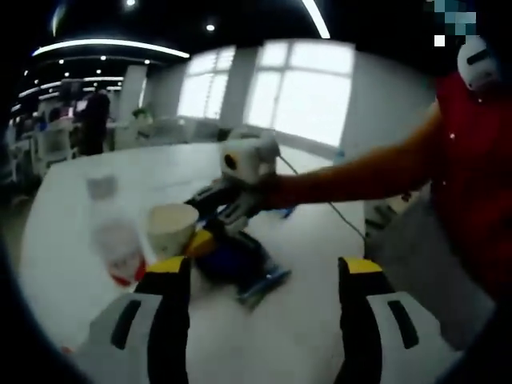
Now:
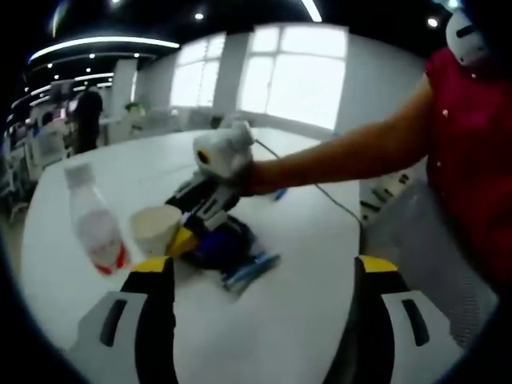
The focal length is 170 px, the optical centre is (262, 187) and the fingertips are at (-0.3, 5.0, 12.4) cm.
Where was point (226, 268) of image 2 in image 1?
[240, 283]
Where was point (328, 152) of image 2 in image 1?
[345, 171]
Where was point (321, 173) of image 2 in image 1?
[338, 191]
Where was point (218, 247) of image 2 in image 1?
[233, 260]
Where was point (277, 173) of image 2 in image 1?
[297, 187]
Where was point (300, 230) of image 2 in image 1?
[310, 247]
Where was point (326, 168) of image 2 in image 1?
[342, 186]
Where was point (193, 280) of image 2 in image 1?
[209, 293]
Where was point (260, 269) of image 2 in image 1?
[271, 284]
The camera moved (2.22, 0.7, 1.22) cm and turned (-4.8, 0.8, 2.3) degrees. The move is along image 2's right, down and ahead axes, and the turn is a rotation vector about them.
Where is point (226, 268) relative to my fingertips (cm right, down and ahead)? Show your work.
Same point in image 1: (240, 283)
Lens distortion: too large to triangulate
Estimated depth ≈ 21.6 cm
Right of the camera ≈ -5.2 cm
Down from the camera ≈ 11.3 cm
From the fingertips = (right, down, depth) - fingertips = (-5.2, 11.3, 21.6) - (-0.3, 5.0, 12.4) = (-4.9, 6.3, 9.2) cm
Between the fingers? no
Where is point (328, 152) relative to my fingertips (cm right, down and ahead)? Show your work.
Same point in image 1: (345, 171)
Lens distortion: too large to triangulate
Estimated depth ≈ 23.0 cm
Right of the camera ≈ 9.5 cm
Down from the camera ≈ -5.2 cm
From the fingertips = (right, down, depth) - fingertips = (9.5, -5.2, 23.0) - (-0.3, 5.0, 12.4) = (9.8, -10.2, 10.6) cm
Between the fingers? no
